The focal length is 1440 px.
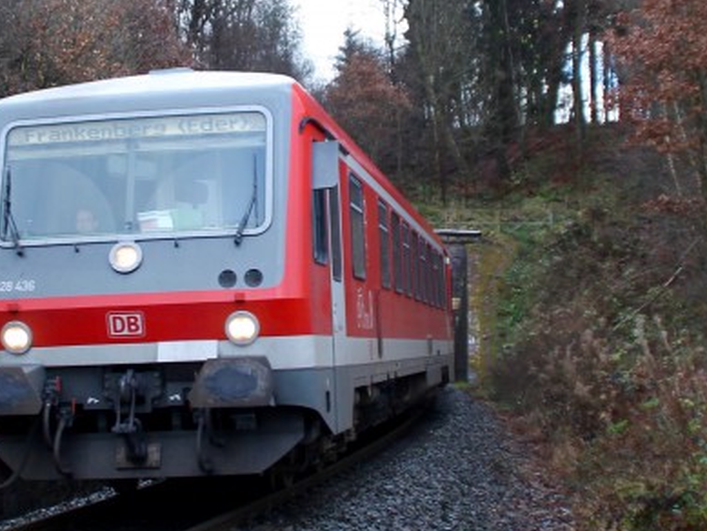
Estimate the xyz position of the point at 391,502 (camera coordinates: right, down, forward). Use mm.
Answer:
(282, 1812, 11289)

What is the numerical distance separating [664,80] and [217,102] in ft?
31.3

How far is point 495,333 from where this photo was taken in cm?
3049

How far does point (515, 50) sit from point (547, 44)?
0.98 m

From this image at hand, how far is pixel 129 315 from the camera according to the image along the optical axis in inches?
351

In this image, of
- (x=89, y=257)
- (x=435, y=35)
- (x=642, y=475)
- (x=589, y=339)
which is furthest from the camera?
(x=435, y=35)

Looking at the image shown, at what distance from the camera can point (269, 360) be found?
8832 millimetres

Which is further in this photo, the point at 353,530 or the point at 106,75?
the point at 106,75

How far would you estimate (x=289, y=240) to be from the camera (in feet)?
29.4

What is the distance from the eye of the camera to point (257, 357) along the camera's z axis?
8.77 meters

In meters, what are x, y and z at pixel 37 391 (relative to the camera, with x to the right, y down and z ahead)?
(-1.96, 0.78, 8.89)

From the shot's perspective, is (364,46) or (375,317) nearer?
(375,317)

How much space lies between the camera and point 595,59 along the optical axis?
138ft

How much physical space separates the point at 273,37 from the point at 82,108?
31.6 metres

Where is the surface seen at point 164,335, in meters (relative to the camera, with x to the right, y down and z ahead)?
(-1.17, 0.43, 8.92)

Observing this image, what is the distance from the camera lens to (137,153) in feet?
30.5

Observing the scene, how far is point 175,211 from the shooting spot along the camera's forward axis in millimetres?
9170

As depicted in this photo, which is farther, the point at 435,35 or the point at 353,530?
the point at 435,35

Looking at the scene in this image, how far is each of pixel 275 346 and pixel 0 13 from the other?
13076 millimetres

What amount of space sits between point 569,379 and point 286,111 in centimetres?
774

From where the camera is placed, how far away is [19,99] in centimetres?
969

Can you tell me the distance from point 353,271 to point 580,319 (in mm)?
11978

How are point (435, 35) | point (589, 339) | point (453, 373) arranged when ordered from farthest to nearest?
1. point (435, 35)
2. point (453, 373)
3. point (589, 339)
